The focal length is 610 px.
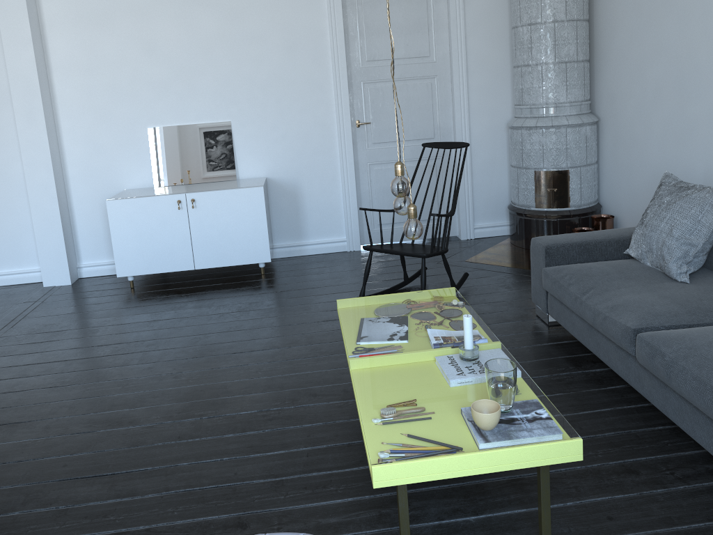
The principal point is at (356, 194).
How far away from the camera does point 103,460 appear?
252cm

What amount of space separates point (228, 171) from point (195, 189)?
262 centimetres

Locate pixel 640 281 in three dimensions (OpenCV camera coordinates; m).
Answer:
(1.40, 0.43, 3.02)

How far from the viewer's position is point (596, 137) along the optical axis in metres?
5.01

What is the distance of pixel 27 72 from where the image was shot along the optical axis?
4831 millimetres

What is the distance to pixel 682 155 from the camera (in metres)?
3.99

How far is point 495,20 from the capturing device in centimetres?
534

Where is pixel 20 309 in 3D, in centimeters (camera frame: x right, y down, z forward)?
(-250, 86, 456)

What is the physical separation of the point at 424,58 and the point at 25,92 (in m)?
3.28

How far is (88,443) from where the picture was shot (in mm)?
2658

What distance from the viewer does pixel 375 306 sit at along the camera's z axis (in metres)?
9.83

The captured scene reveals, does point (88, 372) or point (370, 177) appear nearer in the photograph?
point (88, 372)

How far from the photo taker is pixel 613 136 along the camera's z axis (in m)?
4.84

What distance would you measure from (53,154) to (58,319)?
145cm

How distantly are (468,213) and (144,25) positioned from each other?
3.21 m

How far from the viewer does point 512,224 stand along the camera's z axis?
17.3ft

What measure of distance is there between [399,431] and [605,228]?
619 centimetres

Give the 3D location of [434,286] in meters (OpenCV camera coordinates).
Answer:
(0.56, 0.66, 4.36)

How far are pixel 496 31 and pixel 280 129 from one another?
206 centimetres

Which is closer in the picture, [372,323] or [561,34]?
[561,34]

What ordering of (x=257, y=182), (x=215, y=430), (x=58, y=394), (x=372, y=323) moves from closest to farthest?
1. (x=215, y=430)
2. (x=58, y=394)
3. (x=257, y=182)
4. (x=372, y=323)

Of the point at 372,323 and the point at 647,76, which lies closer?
the point at 647,76

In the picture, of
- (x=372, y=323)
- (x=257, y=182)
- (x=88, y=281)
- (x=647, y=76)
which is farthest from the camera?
(x=372, y=323)
